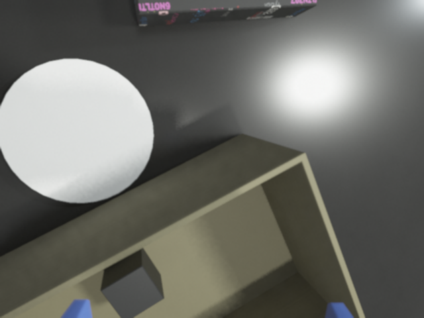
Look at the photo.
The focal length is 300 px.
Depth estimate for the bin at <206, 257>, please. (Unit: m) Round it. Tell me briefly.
Roughly 0.22 m.

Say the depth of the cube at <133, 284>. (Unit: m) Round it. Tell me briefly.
0.18 m.

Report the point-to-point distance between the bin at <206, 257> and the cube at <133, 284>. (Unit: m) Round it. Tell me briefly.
About 0.06 m apart.

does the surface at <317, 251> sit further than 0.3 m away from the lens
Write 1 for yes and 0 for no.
0

